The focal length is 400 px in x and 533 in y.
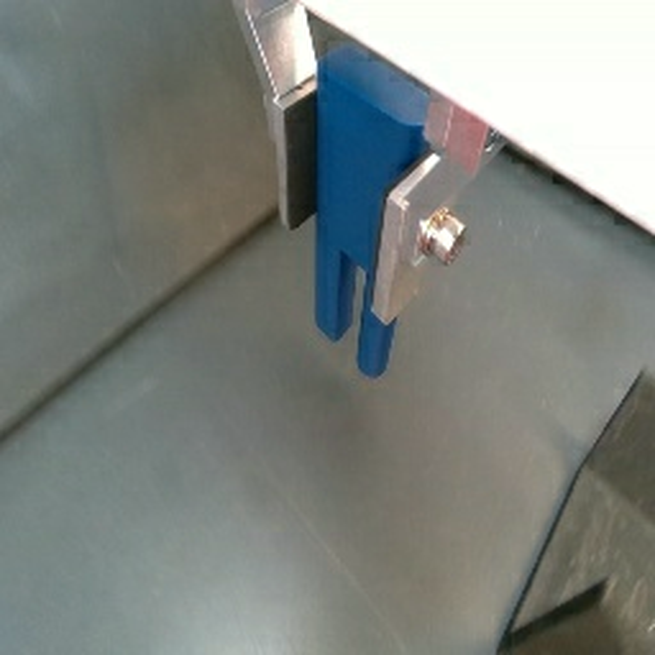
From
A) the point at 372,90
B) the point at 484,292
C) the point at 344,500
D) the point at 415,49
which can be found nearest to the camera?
the point at 415,49

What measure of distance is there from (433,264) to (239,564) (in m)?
0.171

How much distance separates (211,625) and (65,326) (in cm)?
13.6

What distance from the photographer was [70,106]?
0.206 metres

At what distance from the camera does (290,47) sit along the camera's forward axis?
0.410ft

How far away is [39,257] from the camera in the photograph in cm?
20.1

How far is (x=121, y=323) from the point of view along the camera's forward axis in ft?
0.726

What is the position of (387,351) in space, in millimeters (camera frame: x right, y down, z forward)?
(30, 7, 179)

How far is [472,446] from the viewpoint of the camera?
0.195m

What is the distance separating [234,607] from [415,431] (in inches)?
4.04

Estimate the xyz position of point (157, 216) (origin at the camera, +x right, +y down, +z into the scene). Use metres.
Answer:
(-0.094, -0.049, 0.230)

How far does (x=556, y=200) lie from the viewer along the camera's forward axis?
0.280 metres

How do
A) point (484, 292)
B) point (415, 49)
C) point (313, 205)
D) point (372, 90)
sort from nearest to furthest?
1. point (415, 49)
2. point (372, 90)
3. point (313, 205)
4. point (484, 292)

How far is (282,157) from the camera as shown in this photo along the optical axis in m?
0.139

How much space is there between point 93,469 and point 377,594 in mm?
140

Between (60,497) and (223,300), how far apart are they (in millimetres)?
112

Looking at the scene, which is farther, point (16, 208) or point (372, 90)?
point (16, 208)

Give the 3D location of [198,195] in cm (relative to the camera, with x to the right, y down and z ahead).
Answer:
(-7.3, -6.1, 24.1)

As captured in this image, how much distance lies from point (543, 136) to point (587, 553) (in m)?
0.153

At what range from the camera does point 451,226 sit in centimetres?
10.9

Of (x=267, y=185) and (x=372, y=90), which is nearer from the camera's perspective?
(x=372, y=90)

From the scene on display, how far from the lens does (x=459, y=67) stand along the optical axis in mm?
76

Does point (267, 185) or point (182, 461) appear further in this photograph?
point (267, 185)
